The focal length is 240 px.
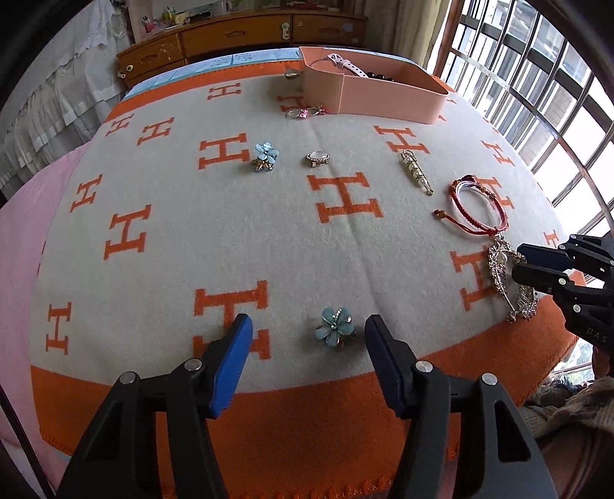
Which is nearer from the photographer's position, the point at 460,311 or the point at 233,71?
the point at 460,311

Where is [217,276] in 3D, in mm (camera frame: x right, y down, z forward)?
(-53, 10, 135)

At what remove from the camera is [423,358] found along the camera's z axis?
0.117 metres

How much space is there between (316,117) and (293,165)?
0.271 ft

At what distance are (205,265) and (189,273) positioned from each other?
0.47 inches

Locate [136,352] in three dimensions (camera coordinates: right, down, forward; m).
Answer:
(-0.106, 0.057, 0.112)

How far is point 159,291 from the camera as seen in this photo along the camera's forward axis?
12.9 cm

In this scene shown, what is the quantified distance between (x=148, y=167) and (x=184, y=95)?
16.6 centimetres

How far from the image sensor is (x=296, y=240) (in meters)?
0.147

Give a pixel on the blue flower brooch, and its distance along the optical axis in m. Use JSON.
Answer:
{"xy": [335, 327], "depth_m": 0.122}

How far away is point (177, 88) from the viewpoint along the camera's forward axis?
0.263 meters

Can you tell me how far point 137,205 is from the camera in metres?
0.158

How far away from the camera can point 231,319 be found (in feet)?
0.411

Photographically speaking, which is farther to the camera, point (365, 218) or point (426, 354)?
point (365, 218)

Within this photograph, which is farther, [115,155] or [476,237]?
[115,155]

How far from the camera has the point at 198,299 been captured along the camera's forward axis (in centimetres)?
12.9

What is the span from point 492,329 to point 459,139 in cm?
22.8

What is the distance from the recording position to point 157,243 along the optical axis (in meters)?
0.144
